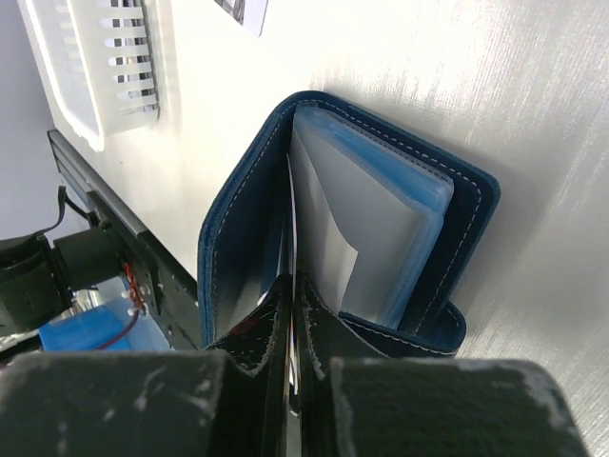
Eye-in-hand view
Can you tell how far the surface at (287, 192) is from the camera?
~144 millimetres

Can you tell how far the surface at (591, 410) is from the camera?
~100 millimetres

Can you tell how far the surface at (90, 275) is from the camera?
~400 millimetres

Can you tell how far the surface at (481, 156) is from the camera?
~99 millimetres

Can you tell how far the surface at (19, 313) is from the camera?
~346 millimetres

